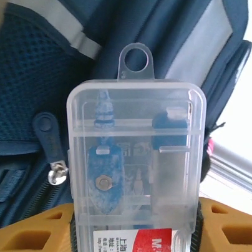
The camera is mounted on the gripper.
Okay, the spot at pixel (17, 142) versus the spot at pixel (27, 213): which one's closer to the camera? Answer: spot at pixel (17, 142)
I want to know how far the spot at pixel (179, 71) is from the zip puller located at (45, 128). (Unit: inches) Digits only. Answer: 4.2
between the spot at pixel (160, 206) and the spot at pixel (138, 30) which is further from camera Answer: spot at pixel (138, 30)
Is the zip puller located at (45, 128) less than 10 inches away from where the picture was taken? Write 1 for yes and 0 for no. Answer: 1
Would you say the spot at pixel (246, 16) lies more than 4 inches from where the camera is? Write 1 for yes and 0 for no. Answer: 1
Determine whether the spot at pixel (72, 130) is located at a distance greater than 5 inches from the camera. Write 1 for yes and 0 for no. Answer: 0
How much distance separates the camera from the spot at pixel (179, 71) (inches)? Digits only. Answer: 7.3
